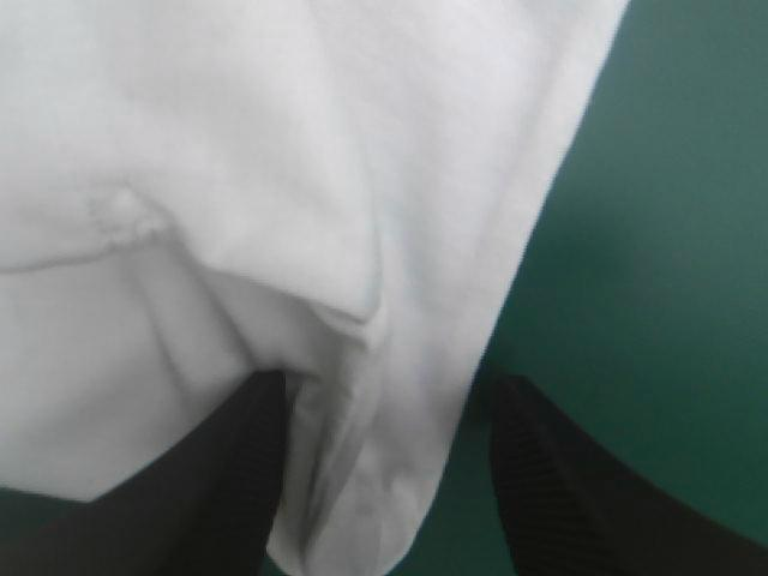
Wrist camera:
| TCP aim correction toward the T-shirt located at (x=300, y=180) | left by 1.6cm, up by 5.0cm |
